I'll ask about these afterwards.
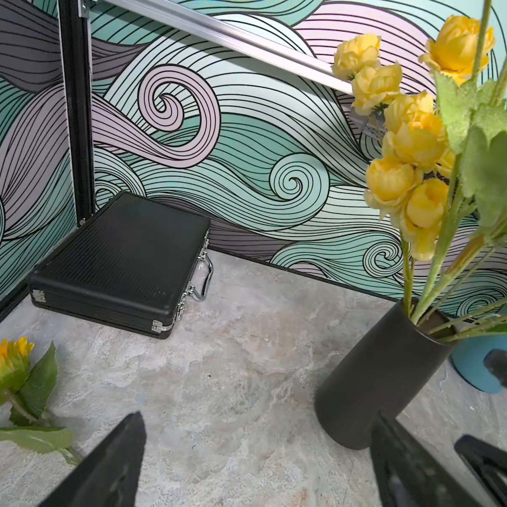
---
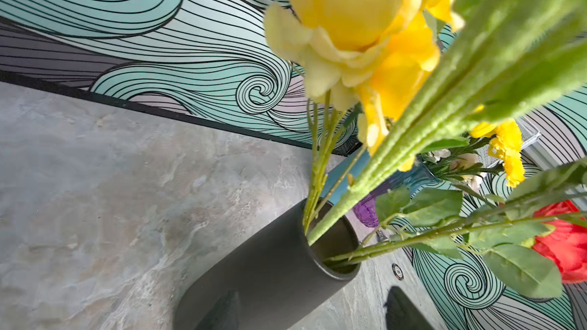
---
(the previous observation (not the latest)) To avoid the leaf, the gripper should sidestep right.
